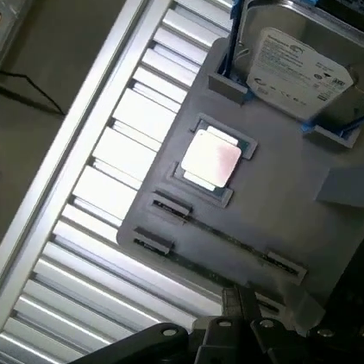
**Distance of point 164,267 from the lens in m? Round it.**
~0.31 meters

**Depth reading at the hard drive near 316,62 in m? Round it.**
~0.19 meters

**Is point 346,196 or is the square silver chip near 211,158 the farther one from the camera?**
the square silver chip near 211,158

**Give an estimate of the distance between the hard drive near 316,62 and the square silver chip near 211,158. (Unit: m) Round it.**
~0.12 meters

